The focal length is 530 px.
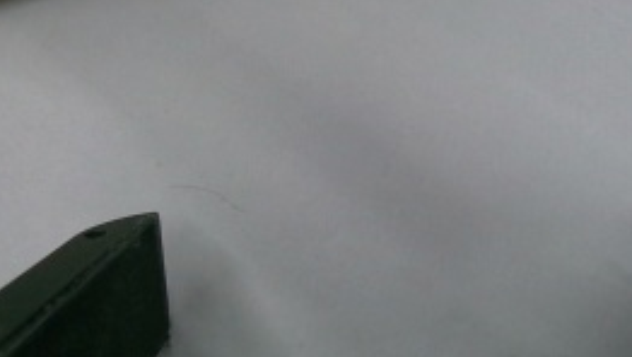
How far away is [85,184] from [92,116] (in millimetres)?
17

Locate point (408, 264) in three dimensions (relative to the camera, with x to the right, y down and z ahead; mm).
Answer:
(19, 17, 105)

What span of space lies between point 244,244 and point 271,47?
0.166 feet

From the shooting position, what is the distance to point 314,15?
134 millimetres

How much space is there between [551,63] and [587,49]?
0.011 meters

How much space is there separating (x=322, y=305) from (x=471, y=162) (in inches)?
1.77

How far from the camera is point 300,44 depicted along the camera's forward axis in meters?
0.130

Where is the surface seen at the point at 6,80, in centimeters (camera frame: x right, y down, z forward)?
(-7.2, -2.3, 13.1)

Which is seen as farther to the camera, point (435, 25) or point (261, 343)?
point (435, 25)

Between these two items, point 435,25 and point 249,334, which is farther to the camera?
point 435,25

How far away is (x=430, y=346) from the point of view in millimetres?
98

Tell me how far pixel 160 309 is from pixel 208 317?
1.9 cm

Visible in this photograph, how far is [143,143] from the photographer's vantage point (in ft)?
0.396

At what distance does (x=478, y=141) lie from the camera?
11.5 cm

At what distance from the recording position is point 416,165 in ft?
0.375

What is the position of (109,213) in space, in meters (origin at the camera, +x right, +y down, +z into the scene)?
(-0.043, 0.007, 0.114)

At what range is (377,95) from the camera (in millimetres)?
123

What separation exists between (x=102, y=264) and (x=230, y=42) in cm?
7.7

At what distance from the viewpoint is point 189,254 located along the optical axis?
10.9cm

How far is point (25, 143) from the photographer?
12.3cm
